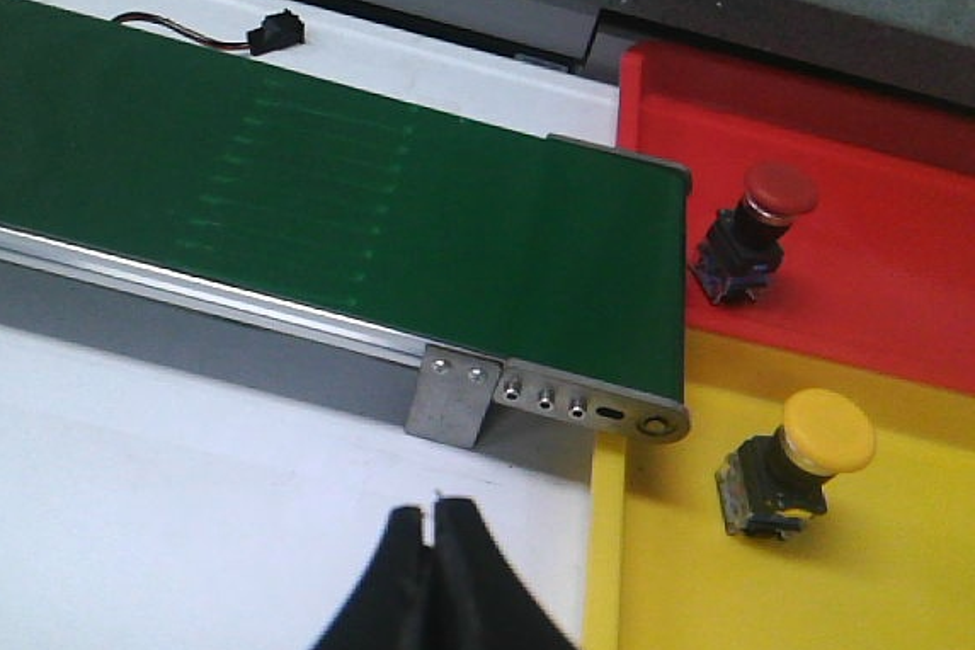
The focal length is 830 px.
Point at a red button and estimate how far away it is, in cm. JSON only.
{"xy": [776, 188], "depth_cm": 42.3}
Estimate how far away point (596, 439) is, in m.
0.37
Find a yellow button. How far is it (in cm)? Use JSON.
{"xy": [829, 431], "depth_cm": 33.6}
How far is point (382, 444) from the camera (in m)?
0.39
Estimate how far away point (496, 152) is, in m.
0.42
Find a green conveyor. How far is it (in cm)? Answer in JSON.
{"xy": [108, 153], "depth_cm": 38.0}
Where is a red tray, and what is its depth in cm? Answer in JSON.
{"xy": [870, 291], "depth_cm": 49.7}
